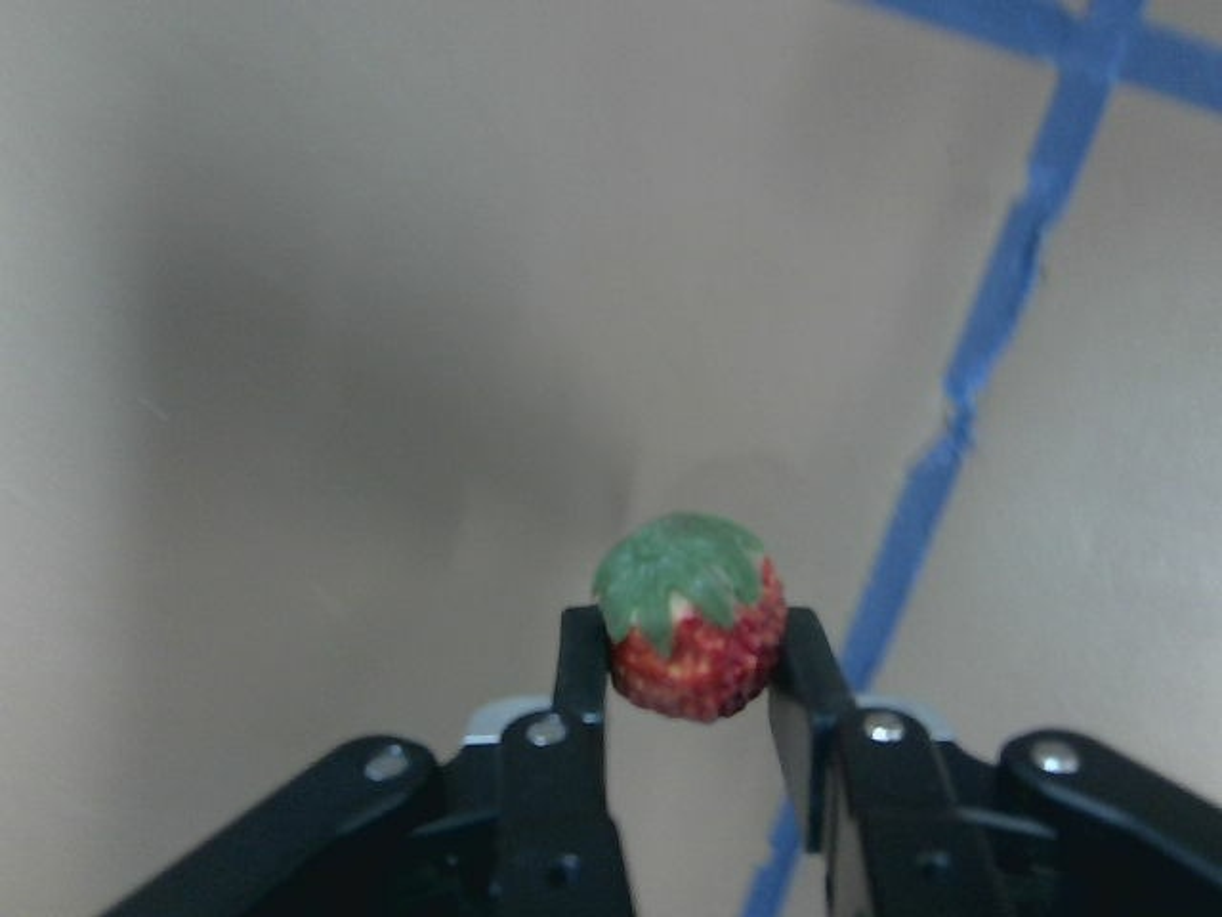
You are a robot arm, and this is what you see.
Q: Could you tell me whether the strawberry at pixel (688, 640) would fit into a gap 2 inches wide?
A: Yes.
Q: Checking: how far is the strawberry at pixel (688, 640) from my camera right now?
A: The camera is 5.4 inches from the strawberry at pixel (688, 640).
